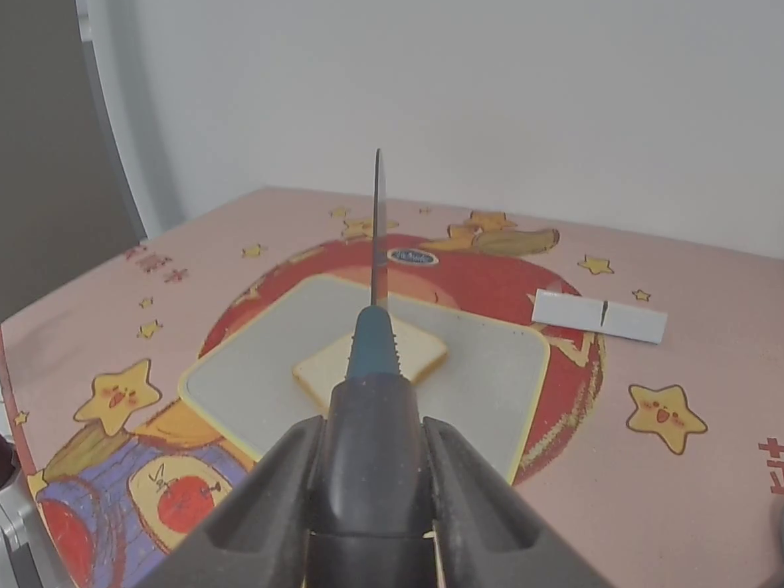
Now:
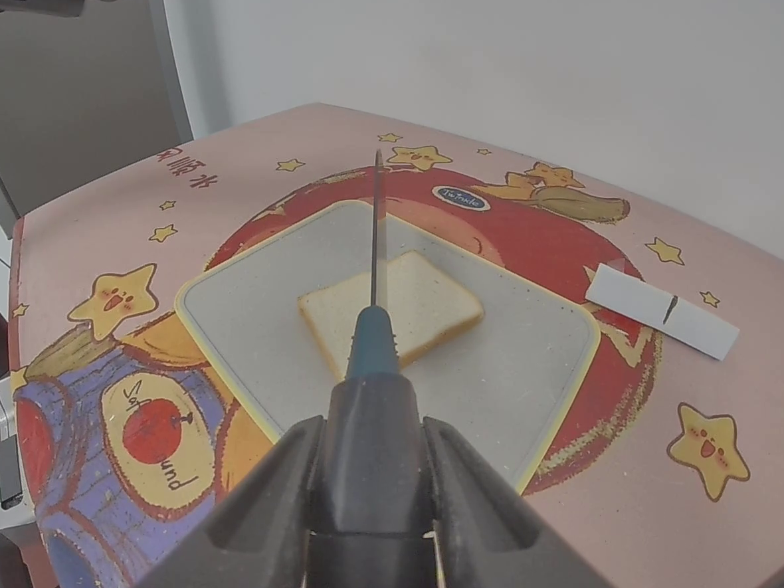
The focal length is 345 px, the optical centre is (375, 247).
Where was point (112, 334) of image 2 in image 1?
[124, 428]
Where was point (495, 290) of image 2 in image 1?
[455, 330]
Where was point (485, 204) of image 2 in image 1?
[434, 259]
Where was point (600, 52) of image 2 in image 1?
[509, 109]
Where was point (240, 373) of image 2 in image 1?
[254, 440]
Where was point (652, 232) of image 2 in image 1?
[582, 252]
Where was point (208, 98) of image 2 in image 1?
[157, 191]
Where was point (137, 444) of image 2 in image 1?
[174, 518]
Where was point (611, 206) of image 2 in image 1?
[543, 237]
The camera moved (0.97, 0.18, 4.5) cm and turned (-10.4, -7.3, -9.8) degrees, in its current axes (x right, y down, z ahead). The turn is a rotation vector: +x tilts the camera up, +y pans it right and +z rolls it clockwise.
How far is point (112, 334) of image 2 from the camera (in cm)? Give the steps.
In image 1: (124, 428)
Lens distortion: too large to triangulate
Depth by eye: about 21.3 cm
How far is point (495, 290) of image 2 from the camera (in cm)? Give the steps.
In image 1: (455, 330)
Lens distortion: small
Without the rotation = (455, 330) rotated by (10.4, 7.3, 9.8) degrees = (489, 284)
Parallax in x = 489 - 495 = -6 px, too small to triangulate
Depth by eye: about 24.0 cm
